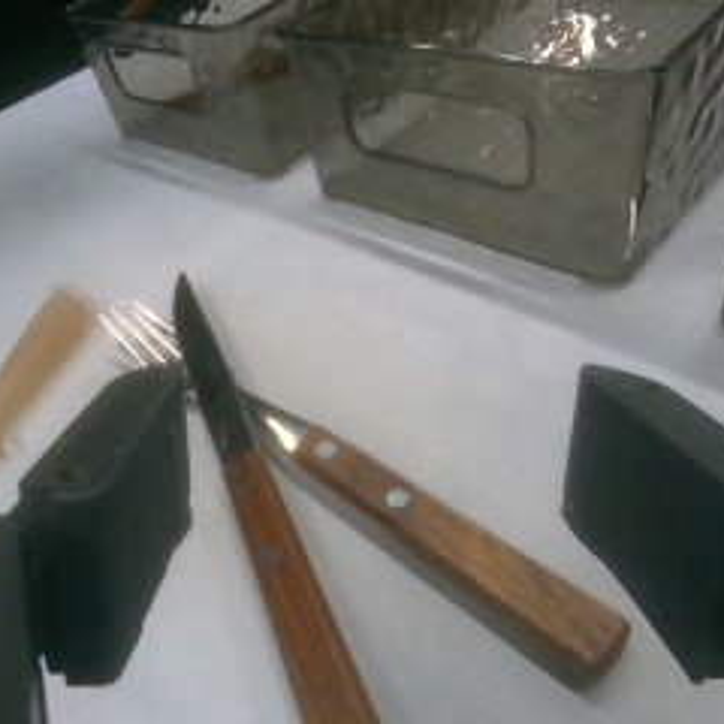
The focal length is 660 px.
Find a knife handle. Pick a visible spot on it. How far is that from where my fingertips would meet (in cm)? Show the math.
Where the fingertips would meet: pixel (370, 400), depth ≈ 11.2 cm
Knife handle: pixel (330, 695), depth ≈ 14.3 cm
Forward = object depth - fingertip depth = 14.3 - 11.2 = 3.1 cm
Right of the fingertips ≈ -0.6 cm
Down from the fingertips ≈ 6.7 cm
Distance = √(forward² + right² + down²) = √(3.1² + (-0.6)² + 6.7²) = 7.4 cm
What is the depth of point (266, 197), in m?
0.33
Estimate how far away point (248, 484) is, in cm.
18.7
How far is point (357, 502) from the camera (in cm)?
17.9
